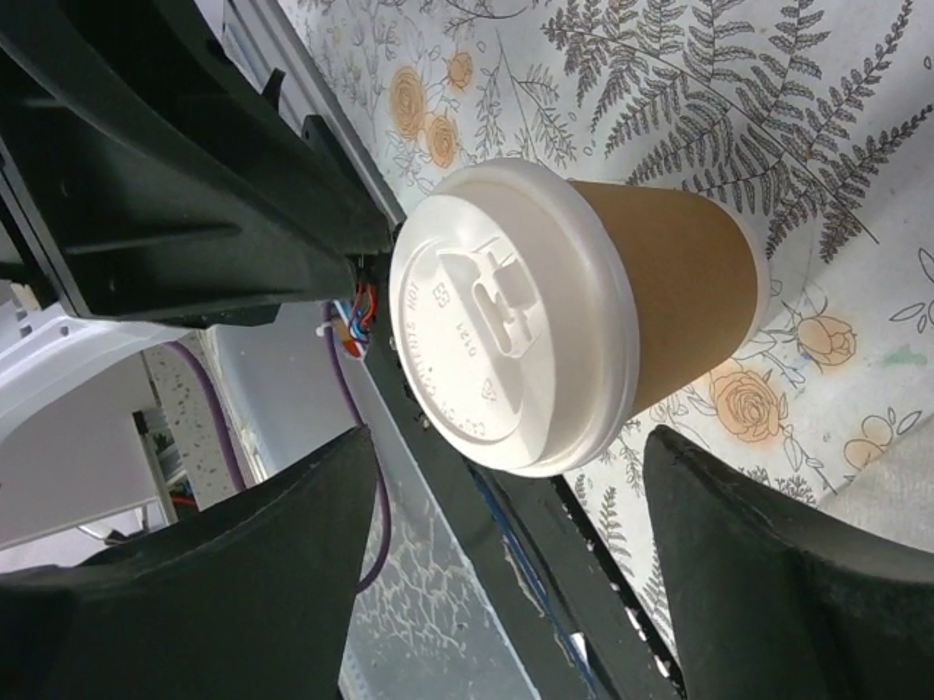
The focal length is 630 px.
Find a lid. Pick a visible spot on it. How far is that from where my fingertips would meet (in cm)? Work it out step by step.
Where the fingertips would meet: at (508, 435), depth ~ 14.9 cm
Lid: at (512, 305), depth ~ 15.5 cm
Forward = object depth - fingertip depth = 15.5 - 14.9 = 0.6 cm
Right of the fingertips ~ 0.1 cm
Down from the fingertips ~ -3.1 cm
Total distance = sqrt(forward**2 + right**2 + down**2) = sqrt(0.6**2 + 0.1**2 + (-3.1)**2) = 3.2 cm
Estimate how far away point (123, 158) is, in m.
0.173
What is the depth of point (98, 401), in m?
2.165
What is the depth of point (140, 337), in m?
0.373
